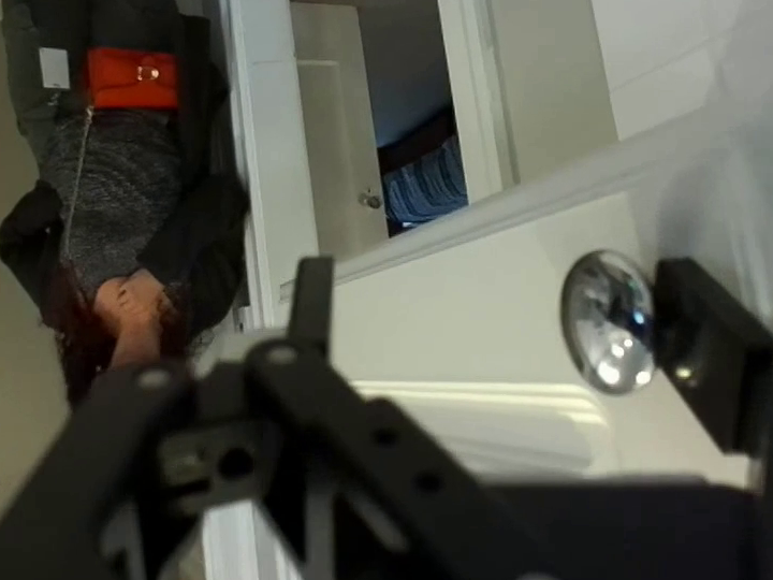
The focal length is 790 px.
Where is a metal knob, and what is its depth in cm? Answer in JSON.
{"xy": [607, 321], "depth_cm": 17.5}
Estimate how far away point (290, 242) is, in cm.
171.2
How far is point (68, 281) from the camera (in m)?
1.676
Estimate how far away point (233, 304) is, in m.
1.920
